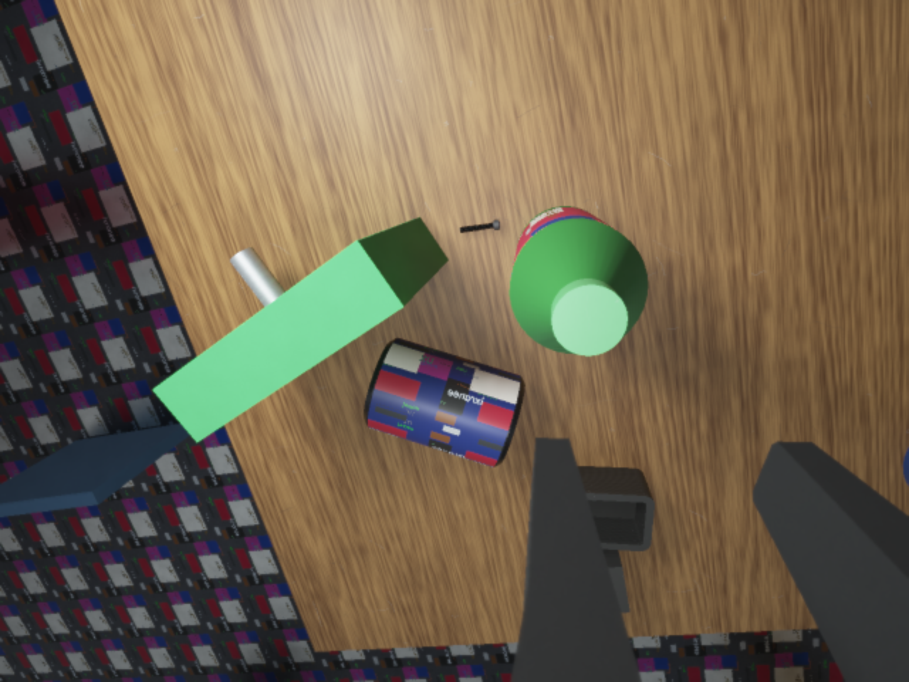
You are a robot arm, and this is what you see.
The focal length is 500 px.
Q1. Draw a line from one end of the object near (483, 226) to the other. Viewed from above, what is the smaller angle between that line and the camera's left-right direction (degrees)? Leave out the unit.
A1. 9

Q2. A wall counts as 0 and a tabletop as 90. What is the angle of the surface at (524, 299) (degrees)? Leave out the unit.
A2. 30

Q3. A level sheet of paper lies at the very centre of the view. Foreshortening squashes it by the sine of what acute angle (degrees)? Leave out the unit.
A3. 70

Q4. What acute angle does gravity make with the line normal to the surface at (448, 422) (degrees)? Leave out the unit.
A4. 5

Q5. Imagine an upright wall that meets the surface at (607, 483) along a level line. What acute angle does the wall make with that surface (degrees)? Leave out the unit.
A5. 0

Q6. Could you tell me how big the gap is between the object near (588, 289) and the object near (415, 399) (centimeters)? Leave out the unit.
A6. 5.9

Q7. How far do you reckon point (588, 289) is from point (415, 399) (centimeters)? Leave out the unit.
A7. 18.7

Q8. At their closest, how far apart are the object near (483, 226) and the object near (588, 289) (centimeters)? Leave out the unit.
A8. 1.6

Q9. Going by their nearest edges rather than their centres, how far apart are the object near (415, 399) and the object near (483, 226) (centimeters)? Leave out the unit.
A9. 9.2

